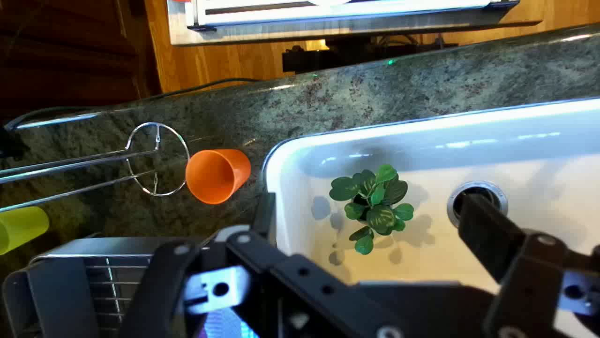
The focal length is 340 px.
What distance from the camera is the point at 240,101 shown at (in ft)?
1.746

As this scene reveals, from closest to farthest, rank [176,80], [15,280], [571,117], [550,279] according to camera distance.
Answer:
[550,279], [15,280], [571,117], [176,80]

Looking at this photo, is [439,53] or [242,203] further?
[242,203]

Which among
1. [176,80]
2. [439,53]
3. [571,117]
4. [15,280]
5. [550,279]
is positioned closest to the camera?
[550,279]

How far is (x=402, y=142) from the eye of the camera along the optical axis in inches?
26.55

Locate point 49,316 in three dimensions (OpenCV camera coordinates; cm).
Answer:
(-39.6, 23.0, 54.1)

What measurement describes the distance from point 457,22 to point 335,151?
309 mm

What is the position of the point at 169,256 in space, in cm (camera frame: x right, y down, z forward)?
(-4.0, 2.6, 10.4)

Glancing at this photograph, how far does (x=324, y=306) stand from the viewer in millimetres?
79

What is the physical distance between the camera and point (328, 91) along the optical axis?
49.6 centimetres

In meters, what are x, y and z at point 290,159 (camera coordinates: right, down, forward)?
(-0.019, -0.019, 0.593)

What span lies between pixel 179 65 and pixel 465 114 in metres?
1.425

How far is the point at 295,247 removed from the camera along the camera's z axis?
62.6 cm

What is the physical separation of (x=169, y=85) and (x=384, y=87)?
138.3cm

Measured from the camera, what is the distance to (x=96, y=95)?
1267mm

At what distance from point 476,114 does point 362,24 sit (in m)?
0.226

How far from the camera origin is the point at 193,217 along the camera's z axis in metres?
0.597

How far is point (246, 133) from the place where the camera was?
0.540m

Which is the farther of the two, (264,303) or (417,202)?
(417,202)

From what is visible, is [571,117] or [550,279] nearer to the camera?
[550,279]

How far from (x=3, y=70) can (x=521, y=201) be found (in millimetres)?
1322

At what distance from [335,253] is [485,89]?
0.460 metres

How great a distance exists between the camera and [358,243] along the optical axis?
2.021 feet
